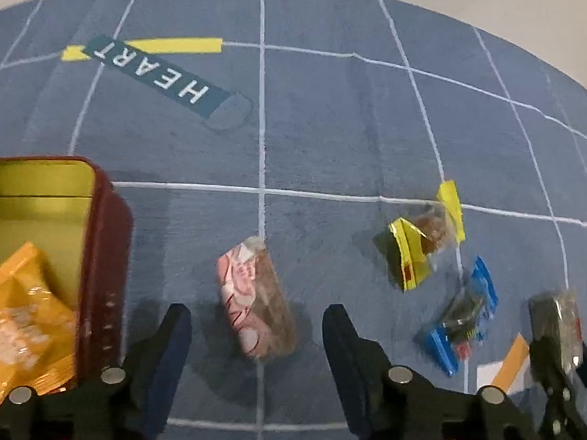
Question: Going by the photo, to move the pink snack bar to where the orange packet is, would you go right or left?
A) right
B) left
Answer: B

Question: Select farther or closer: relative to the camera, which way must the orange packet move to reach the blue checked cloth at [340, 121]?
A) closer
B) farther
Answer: B

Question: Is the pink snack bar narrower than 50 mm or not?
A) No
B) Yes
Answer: B

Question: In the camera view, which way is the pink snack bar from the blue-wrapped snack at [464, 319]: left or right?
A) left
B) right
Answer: A

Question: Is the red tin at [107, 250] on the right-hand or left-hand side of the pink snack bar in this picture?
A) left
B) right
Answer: A

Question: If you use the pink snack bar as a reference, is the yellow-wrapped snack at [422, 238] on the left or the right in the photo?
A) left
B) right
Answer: B

